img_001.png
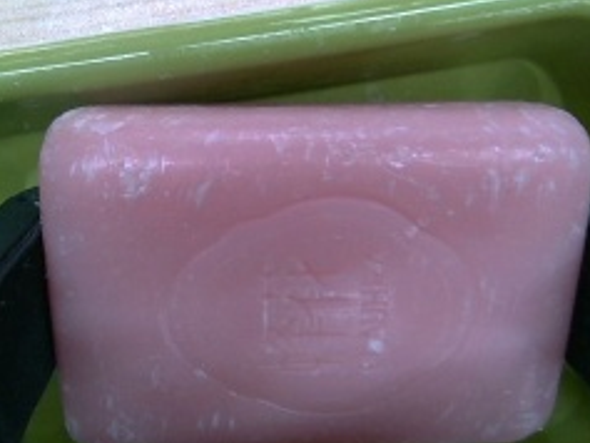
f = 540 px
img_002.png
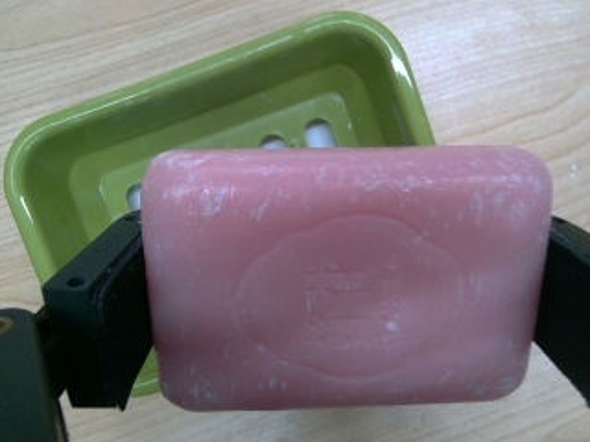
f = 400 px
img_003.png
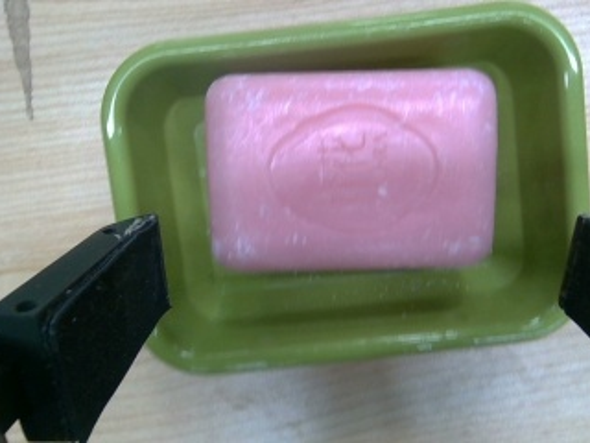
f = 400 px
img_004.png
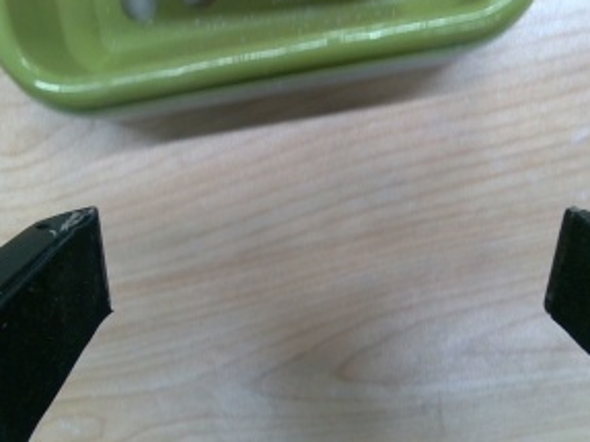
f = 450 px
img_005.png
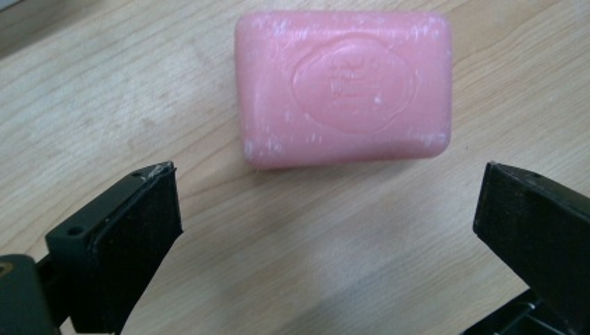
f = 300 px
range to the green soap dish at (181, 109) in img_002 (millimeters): 133
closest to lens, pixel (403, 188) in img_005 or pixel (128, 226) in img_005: pixel (128, 226) in img_005
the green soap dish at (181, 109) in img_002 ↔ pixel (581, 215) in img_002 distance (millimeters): 154
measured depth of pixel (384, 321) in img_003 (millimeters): 123
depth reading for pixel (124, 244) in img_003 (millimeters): 76
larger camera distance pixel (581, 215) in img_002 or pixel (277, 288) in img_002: pixel (581, 215) in img_002
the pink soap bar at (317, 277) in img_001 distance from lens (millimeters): 73
